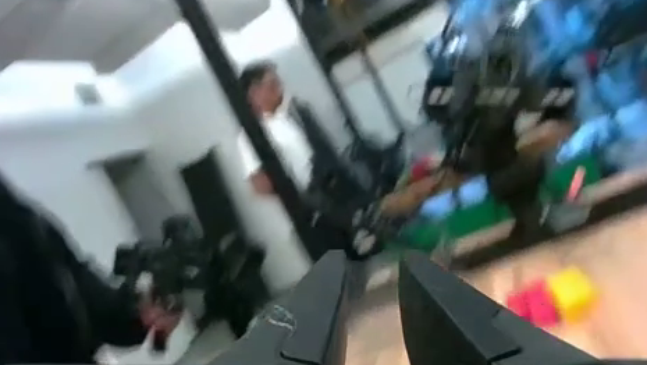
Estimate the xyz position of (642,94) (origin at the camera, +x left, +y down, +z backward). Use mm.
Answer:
(-2324, -644, -3201)

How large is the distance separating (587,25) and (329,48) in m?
1.863

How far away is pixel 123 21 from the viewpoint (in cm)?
364.0

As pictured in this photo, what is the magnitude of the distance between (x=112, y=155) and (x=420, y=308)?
457.4 cm

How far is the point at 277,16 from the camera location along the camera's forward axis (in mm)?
3356

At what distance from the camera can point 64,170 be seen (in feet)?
12.584

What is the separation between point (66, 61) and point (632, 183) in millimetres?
4293

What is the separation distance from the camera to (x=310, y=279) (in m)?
0.087

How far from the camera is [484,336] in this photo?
0.065m

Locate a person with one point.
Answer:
[285,130]

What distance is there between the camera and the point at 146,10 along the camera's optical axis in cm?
361.0

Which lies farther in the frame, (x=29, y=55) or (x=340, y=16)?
(x=29, y=55)

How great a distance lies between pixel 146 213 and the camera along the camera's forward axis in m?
4.200

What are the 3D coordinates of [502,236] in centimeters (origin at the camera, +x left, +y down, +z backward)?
(-30.5, 9.1, -75.4)

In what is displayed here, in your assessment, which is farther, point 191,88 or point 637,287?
point 191,88

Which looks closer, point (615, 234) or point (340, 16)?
point (615, 234)

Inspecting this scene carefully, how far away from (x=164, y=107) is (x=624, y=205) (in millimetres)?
4048

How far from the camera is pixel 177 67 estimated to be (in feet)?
13.493
